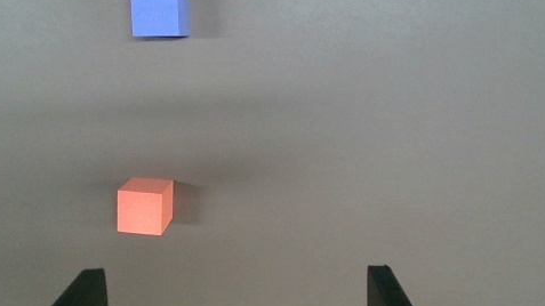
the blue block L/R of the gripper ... left
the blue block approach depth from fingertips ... 40.3 centimeters
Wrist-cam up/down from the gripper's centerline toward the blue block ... up
